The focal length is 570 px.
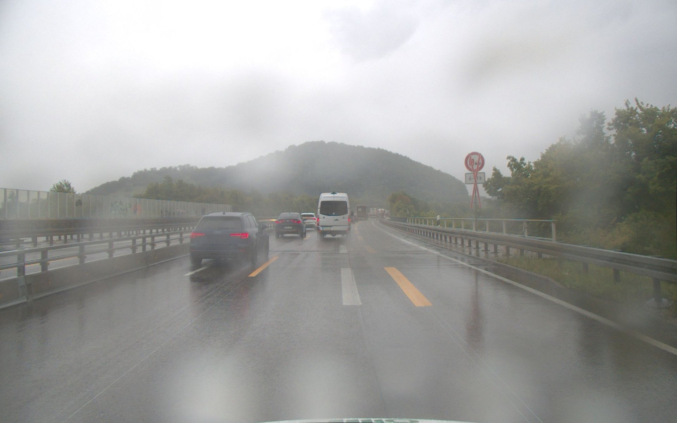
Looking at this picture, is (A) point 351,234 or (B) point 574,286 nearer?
(B) point 574,286

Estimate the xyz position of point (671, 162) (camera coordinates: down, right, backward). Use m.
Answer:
(-2.07, 15.54, -27.00)

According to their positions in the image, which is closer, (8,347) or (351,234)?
(8,347)

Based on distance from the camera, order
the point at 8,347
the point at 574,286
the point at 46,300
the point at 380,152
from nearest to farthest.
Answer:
the point at 8,347, the point at 46,300, the point at 574,286, the point at 380,152

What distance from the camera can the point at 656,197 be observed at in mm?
27934

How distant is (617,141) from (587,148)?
162cm

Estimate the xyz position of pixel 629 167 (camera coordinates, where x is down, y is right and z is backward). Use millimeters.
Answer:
(-1888, 13971, -27839)

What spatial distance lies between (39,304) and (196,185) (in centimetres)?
561

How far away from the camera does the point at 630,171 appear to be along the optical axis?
27.6m

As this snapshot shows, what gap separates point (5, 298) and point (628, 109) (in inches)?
1144

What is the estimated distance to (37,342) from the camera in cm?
1015

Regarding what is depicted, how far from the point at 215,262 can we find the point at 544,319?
41.1ft

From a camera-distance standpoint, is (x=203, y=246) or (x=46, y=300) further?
(x=203, y=246)

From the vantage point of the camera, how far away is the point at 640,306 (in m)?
9.11

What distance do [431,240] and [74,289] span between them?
13.7 metres

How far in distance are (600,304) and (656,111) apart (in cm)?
2225

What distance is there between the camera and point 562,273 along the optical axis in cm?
1198

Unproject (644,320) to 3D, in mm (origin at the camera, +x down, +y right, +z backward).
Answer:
(1746, 4889, -9269)

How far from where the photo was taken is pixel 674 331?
728 cm

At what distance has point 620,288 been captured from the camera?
9995mm

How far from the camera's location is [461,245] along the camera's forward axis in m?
21.6

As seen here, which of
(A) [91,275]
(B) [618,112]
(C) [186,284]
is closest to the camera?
(A) [91,275]

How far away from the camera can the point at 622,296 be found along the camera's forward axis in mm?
9746
